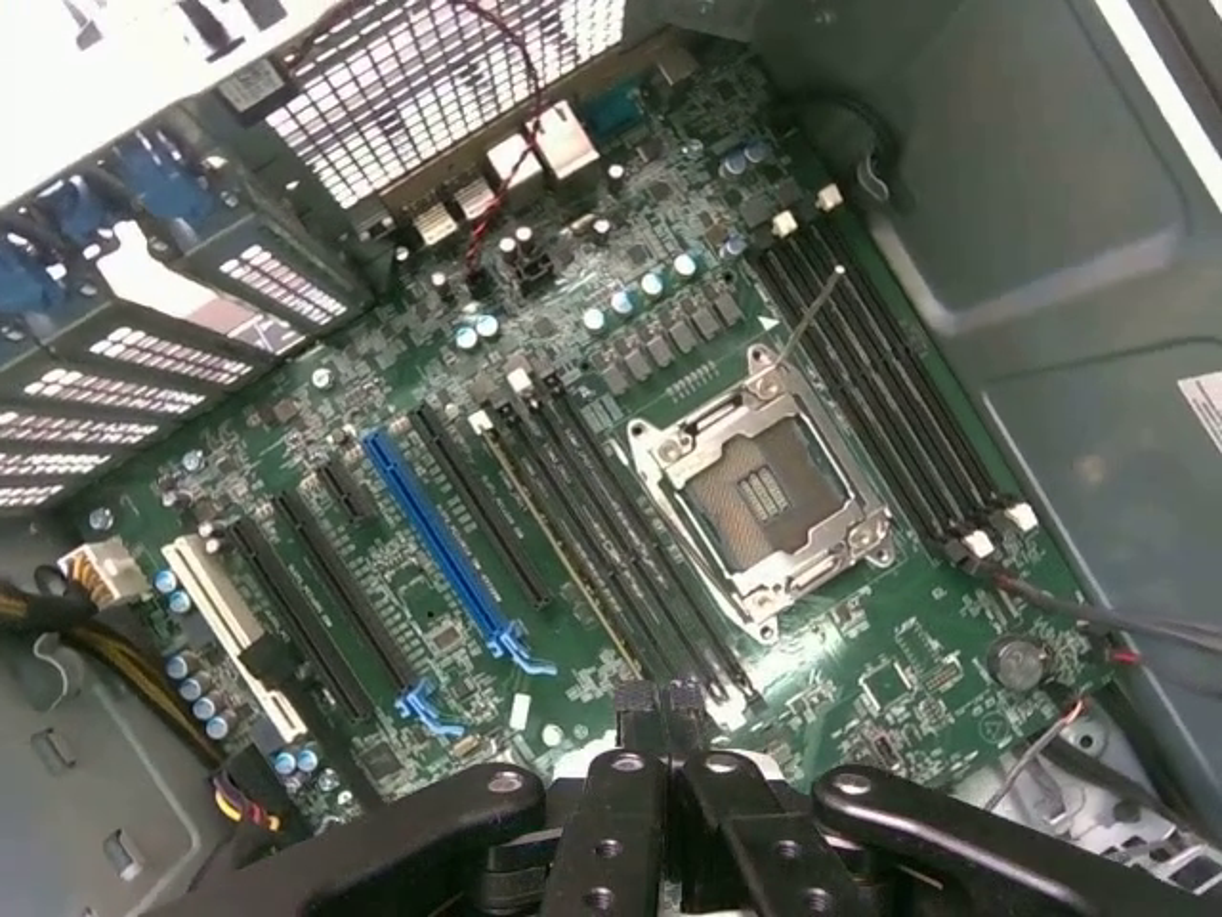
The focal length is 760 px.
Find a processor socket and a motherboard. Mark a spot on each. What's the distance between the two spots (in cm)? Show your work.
Processor socket: at (757, 482), depth ~ 29.5 cm
Motherboard: at (673, 444), depth ~ 28.8 cm
Difference in the image plane ~ 3.7 cm
Depth difference = 29.5 - 28.8 = 0.7 cm
Straight-line distance = sqrt(difference in the image plane**2 + depth difference**2) = sqrt(3.7**2 + 0.7**2) = 3.8 cm
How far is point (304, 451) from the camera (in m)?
0.29
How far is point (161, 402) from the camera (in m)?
0.25
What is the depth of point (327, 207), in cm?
24.4
